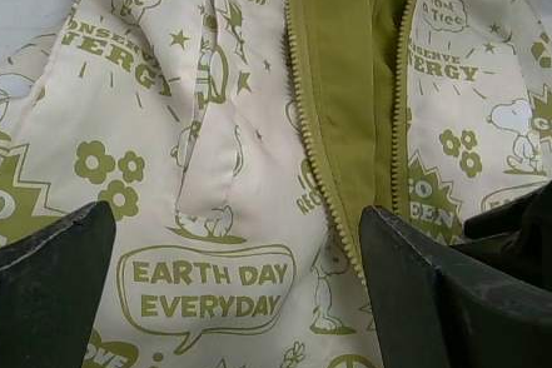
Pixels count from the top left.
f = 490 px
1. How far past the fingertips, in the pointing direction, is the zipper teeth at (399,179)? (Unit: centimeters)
8.9 cm
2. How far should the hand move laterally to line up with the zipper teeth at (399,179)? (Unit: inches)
right 3.5 in
